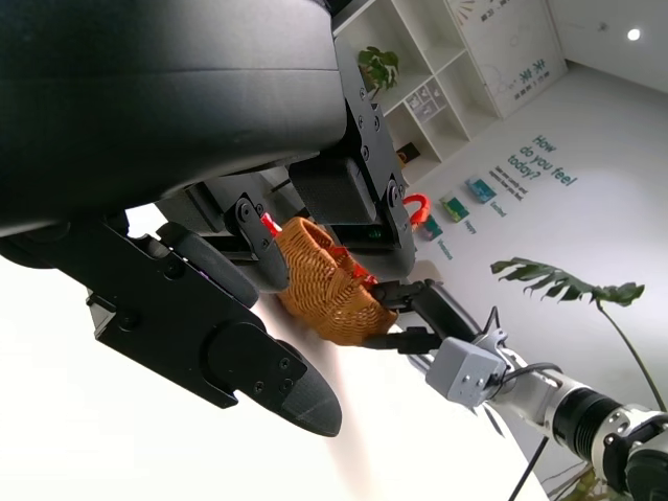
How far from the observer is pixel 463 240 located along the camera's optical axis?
3.381 m

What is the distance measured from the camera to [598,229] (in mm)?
2758

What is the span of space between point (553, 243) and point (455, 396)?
2939 millimetres

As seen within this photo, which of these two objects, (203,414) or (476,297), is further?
(476,297)

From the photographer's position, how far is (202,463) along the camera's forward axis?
272 mm

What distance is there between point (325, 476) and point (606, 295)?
1752 millimetres

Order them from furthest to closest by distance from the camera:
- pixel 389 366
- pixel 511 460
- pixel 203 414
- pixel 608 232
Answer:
pixel 608 232, pixel 511 460, pixel 389 366, pixel 203 414

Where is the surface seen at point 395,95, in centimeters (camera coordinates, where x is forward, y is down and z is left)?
(372.5, -139.8, -55.7)

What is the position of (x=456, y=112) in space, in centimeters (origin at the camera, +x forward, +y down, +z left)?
(382.4, -128.4, -113.7)

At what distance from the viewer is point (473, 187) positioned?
3599 millimetres

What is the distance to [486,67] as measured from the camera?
3.555 m

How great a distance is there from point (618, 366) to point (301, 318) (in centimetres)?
248.4

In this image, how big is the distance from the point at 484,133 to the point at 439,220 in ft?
3.212

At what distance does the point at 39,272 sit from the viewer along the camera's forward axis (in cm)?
26.6

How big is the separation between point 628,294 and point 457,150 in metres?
2.555

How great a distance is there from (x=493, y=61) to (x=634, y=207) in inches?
67.17

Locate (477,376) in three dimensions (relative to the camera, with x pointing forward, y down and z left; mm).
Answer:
(370, 113, -129)

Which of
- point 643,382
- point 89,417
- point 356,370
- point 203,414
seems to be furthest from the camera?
point 643,382

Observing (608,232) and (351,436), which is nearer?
(351,436)

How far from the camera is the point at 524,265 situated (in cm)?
188.0

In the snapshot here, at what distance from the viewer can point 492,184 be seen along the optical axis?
3.494 metres

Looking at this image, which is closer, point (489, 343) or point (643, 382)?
point (489, 343)

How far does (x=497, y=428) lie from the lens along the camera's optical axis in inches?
46.08
